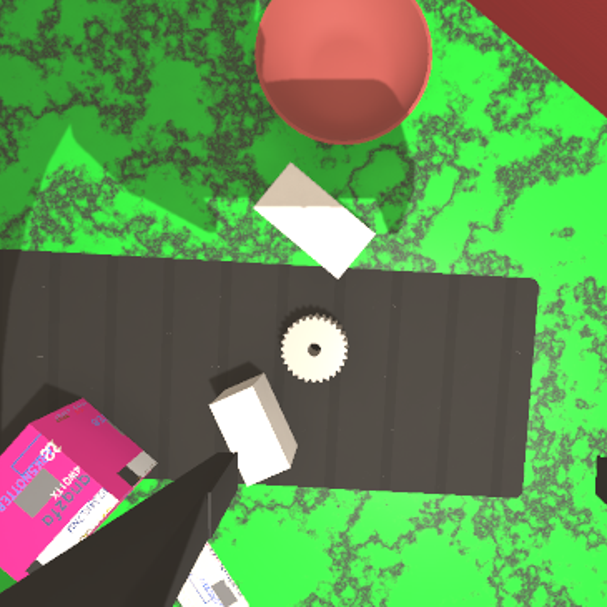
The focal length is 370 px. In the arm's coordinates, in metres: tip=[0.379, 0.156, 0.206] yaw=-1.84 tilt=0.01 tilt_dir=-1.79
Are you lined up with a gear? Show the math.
Gear: at (313, 360)
Where the gripper would land: (374, 336)
Error right in the picture ≈ -0.053 m
Error up in the picture ≈ -0.017 m
Picture right, in the arm's axes = (cos(yaw), sin(yaw)) = (cos(-1.84), sin(-1.84)) = (-0.266, -0.964)
Picture up, in the arm's axes = (-sin(yaw), cos(yaw)) = (0.964, -0.266)
Move = error right × picture right + error up × picture up = -0.053 × (-0.266, -0.964) + (-0.017) × (0.964, -0.266) = (-0.002, 0.056) m
Goal = tip + move = (0.379, 0.156) + (-0.002, 0.056) = (0.377, 0.212) m
Distance to move = √((-0.002)² + 0.056²) = 0.056 m
Lined up (within 0.02 m)? 0.056 ≥ 0.02, so no
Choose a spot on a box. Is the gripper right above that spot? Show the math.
Box: at (50, 489)
Where the gripper would land: (374, 336)
Error right in the picture ≈ -0.253 m
Error up in the picture ≈ -0.111 m
Picture right, in the arm's axes = (cos(yaw), sin(yaw)) = (cos(-1.84), sin(-1.84)) = (-0.266, -0.964)
Picture up, in the arm's axes = (-sin(yaw), cos(yaw)) = (0.964, -0.266)
Move = error right × picture right + error up × picture up = -0.253 × (-0.266, -0.964) + (-0.111) × (0.964, -0.266) = (-0.040, 0.273) m
Goal = tip + move = (0.379, 0.156) + (-0.040, 0.273) = (0.339, 0.429) m
Distance to move = √((-0.040)² + 0.273²) = 0.276 m
Lined up (within 0.02 m)? 0.276 ≥ 0.02, so no
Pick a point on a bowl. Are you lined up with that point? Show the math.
Bowl: at (343, 54)
Where the gripper would land: (374, 336)
Error right in the picture ≈ -0.029 m
Error up in the picture ≈ 0.249 m
Picture right, in the arm's axes = (cos(yaw), sin(yaw)) = (cos(-1.84), sin(-1.84)) = (-0.266, -0.964)
Picture up, in the arm's axes = (-sin(yaw), cos(yaw)) = (0.964, -0.266)
Move = error right × picture right + error up × picture up = -0.029 × (-0.266, -0.964) + 0.249 × (0.964, -0.266) = (0.248, -0.038) m
Goal = tip + move = (0.379, 0.156) + (0.248, -0.038) = (0.627, 0.118) m
Distance to move = √(0.248² + (-0.038)²) = 0.251 m
Lined up (within 0.02 m)? 0.251 ≥ 0.02, so no
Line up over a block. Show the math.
Block: at (315, 220)
Where the gripper would land: (374, 336)
Error right in the picture ≈ -0.052 m
Error up in the picture ≈ 0.102 m
Picture right, in the arm's axes = (cos(yaw), sin(yaw)) = (cos(-1.84), sin(-1.84)) = (-0.266, -0.964)
Picture up, in the arm's axes = (-sin(yaw), cos(yaw)) = (0.964, -0.266)
Move = error right × picture right + error up × picture up = -0.052 × (-0.266, -0.964) + 0.102 × (0.964, -0.266) = (0.112, 0.023) m
Goal = tip + move = (0.379, 0.156) + (0.112, 0.023) = (0.491, 0.179) m
Distance to move = √(0.112² + 0.023²) = 0.114 m
Lined up to begin with (within 0.02 m)? 0.114 ≥ 0.02, so no
